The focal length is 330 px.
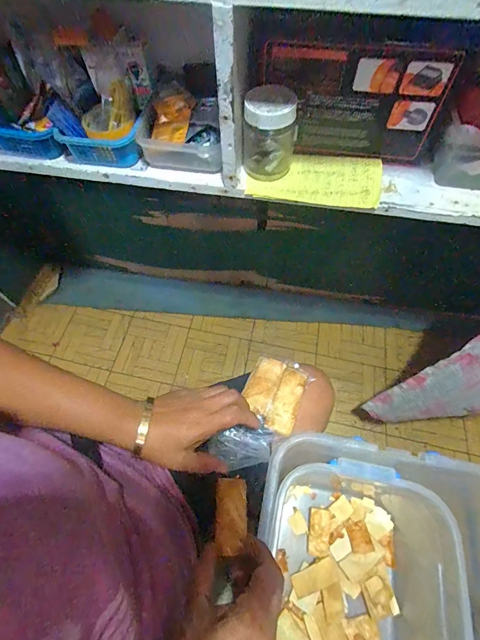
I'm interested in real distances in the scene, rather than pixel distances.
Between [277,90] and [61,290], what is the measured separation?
104.3 centimetres

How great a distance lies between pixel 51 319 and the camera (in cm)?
113.8

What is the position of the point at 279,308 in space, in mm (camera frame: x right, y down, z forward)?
(145, -41, 1210)

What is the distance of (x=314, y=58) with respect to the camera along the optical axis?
1.358 ft

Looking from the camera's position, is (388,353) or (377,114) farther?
(388,353)

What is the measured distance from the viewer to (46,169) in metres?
0.552

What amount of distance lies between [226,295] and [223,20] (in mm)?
909

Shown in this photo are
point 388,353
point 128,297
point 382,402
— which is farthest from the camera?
point 128,297

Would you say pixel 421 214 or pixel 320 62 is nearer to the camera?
pixel 320 62

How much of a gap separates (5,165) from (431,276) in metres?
1.116

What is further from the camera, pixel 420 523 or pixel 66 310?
pixel 66 310

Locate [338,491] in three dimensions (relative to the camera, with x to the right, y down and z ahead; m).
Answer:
(0.182, 0.318, 0.610)

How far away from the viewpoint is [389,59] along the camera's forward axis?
40.1 centimetres

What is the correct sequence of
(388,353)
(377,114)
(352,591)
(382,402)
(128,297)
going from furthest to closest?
(128,297)
(388,353)
(382,402)
(352,591)
(377,114)

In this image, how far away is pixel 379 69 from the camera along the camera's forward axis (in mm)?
413

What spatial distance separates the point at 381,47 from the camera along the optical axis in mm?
392

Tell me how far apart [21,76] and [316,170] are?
525mm

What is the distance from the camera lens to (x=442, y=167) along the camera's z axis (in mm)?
484

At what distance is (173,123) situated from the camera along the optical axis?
51.1 centimetres

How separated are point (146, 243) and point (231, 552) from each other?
0.972 meters

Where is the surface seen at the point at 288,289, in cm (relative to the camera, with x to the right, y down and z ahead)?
(17.5, -11.0, 117.1)

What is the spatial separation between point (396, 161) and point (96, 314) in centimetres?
102.9

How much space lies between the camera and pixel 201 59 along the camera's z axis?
540 mm
